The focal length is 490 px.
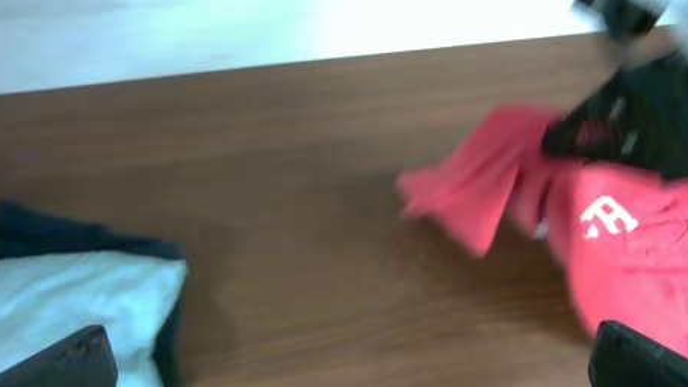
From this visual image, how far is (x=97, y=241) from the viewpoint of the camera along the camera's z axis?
53.3 centimetres

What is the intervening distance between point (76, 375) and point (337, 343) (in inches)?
17.01

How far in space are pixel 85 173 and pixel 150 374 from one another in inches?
11.83

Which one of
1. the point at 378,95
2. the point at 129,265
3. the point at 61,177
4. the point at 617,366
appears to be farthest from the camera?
the point at 378,95

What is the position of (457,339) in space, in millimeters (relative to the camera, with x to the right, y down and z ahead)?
(116, 148, 502)

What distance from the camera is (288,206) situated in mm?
579

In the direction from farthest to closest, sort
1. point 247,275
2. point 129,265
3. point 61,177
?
point 61,177 > point 247,275 > point 129,265

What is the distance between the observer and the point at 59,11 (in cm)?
57.8

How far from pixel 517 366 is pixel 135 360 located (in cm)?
35.5

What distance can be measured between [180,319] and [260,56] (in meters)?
0.37

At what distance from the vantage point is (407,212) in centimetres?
58.0

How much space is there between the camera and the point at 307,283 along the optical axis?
0.53 metres

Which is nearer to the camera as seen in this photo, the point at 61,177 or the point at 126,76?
the point at 61,177

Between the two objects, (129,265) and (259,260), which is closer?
(129,265)

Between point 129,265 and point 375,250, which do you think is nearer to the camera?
point 129,265

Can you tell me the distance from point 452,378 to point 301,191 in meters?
0.27

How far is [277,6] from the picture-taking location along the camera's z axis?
0.62 meters

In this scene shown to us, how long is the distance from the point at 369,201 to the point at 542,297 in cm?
21.8

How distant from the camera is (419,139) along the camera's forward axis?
63.6 cm

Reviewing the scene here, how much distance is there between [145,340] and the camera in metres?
0.43

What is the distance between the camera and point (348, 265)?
54.3 centimetres

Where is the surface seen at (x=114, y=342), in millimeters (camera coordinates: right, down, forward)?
(-187, 121, 407)

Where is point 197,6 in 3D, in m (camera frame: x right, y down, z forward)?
(-0.181, -0.231, 0.603)
